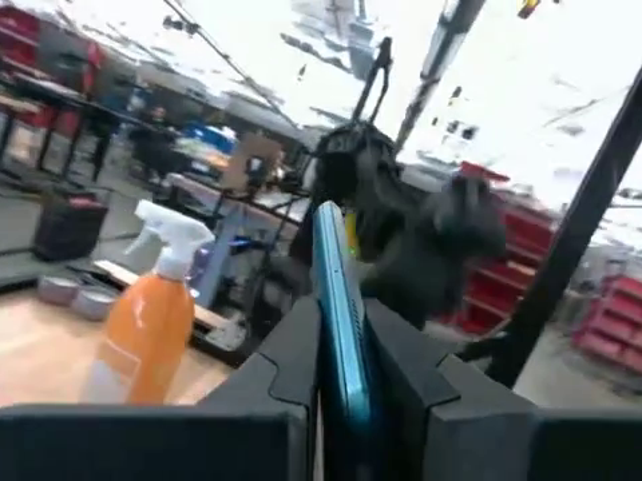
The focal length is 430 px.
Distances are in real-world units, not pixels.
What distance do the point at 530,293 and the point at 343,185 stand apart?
33.7 centimetres

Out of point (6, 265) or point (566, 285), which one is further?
point (6, 265)

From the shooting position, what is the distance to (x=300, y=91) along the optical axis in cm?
508.1

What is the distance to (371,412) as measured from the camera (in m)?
0.075

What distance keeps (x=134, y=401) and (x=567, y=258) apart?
62.8 centimetres

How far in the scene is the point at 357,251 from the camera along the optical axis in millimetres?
426

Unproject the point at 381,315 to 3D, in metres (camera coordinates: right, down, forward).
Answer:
(0.013, 0.016, 0.095)

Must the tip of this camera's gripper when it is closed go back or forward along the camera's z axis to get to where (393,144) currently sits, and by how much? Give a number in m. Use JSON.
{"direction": "forward", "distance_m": 0.500}

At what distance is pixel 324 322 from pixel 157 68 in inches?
225.79

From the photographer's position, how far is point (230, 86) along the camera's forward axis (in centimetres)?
513.3

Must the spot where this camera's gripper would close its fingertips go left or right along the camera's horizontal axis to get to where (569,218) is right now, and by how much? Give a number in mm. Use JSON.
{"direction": "right", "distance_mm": 370}

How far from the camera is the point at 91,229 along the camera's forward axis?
10.574 feet

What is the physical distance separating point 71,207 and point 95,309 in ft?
8.835

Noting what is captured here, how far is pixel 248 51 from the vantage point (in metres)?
5.055

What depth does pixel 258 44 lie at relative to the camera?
503.8cm

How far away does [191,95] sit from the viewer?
202.21 inches

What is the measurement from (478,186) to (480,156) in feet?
15.553

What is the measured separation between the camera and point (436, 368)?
0.070m

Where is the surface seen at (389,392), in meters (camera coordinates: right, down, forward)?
(0.012, 0.027, 0.078)

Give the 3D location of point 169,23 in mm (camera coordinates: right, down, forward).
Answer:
(-1797, -2567, 5005)

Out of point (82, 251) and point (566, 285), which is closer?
point (566, 285)

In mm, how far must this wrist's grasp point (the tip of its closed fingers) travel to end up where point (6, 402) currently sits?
508

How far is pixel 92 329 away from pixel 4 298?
0.460 ft

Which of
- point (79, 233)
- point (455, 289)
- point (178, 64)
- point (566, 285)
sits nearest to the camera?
point (455, 289)

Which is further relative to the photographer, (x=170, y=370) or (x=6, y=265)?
(x=6, y=265)

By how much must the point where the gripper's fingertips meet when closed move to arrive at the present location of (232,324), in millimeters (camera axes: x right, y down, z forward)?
(-179, 144, 731)

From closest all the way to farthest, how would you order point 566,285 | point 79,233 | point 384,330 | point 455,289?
point 384,330
point 455,289
point 566,285
point 79,233
